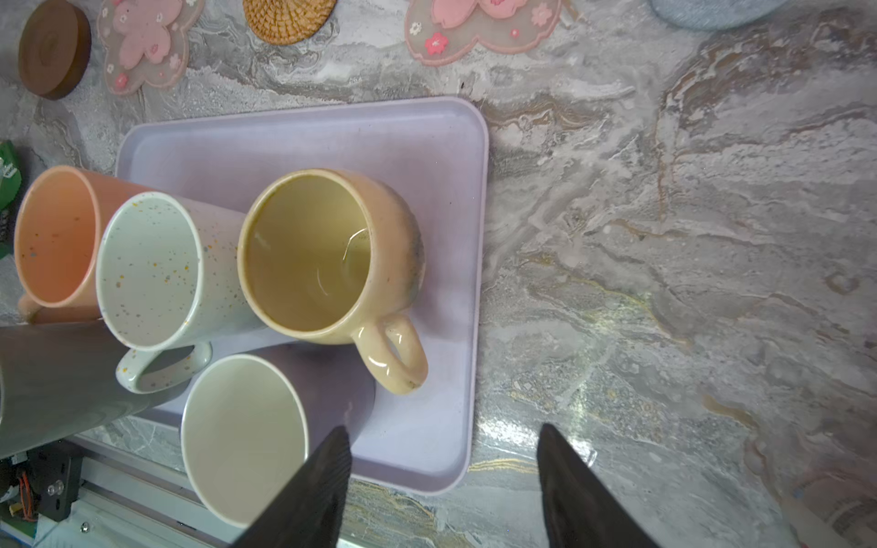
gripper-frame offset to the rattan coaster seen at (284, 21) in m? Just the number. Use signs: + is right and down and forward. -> [-0.145, -0.152, +0.283]
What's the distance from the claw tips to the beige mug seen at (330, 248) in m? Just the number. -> 0.168
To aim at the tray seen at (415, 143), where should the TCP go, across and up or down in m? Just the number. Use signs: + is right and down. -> [-0.021, -0.062]
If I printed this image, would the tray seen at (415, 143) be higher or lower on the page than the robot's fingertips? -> higher
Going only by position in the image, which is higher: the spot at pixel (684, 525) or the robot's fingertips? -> the robot's fingertips
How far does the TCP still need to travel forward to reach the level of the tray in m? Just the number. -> 0.197
